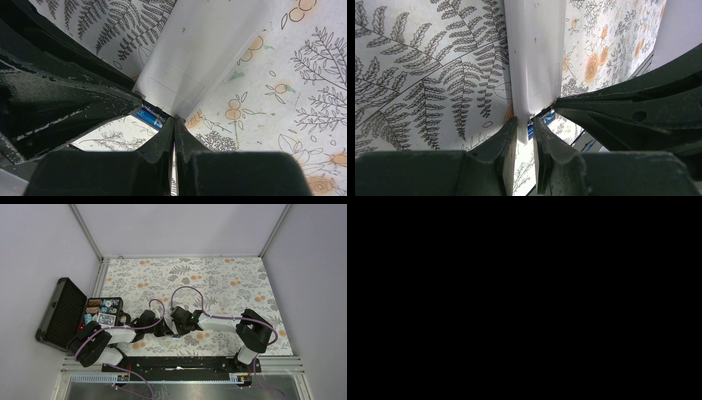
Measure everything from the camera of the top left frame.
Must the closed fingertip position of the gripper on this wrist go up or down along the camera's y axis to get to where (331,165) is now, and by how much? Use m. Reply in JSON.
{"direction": "down", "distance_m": 0.041}

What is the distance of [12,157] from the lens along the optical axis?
94 mm

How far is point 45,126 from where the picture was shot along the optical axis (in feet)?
0.318

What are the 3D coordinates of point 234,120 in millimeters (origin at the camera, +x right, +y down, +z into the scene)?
(53, 18, 156)

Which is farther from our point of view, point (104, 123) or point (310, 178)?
point (310, 178)

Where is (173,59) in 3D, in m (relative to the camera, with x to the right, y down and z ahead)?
(-0.001, -0.028, 0.123)

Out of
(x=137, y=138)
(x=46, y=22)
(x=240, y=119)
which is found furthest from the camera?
(x=137, y=138)

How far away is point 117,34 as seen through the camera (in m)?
0.141

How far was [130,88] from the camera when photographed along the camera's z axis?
14.7cm

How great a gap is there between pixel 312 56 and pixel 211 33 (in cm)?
7.5

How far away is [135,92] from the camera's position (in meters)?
0.143

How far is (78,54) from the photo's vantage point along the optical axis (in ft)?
0.363

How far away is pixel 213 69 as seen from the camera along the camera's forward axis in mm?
121

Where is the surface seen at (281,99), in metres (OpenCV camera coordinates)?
(0.085, -0.001, 0.139)

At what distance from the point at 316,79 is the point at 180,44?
103mm

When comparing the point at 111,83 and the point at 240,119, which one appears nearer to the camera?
the point at 111,83

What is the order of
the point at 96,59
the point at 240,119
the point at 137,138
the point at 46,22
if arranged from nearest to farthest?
the point at 46,22 → the point at 96,59 → the point at 240,119 → the point at 137,138

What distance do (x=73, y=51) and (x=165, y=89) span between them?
6.5 centimetres

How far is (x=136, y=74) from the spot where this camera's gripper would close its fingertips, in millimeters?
53

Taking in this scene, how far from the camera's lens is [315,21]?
11.2 cm

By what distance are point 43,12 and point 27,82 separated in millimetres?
96

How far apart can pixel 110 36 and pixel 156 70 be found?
5.2 centimetres

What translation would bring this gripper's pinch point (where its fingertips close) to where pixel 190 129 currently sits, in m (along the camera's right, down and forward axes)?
(0.015, 0.010, 0.021)

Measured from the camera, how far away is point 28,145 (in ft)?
0.336

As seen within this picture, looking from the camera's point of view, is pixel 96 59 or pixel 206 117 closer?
pixel 96 59

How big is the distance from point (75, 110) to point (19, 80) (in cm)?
3.1

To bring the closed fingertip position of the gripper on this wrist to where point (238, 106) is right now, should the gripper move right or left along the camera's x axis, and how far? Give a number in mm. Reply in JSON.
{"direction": "right", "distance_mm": 55}
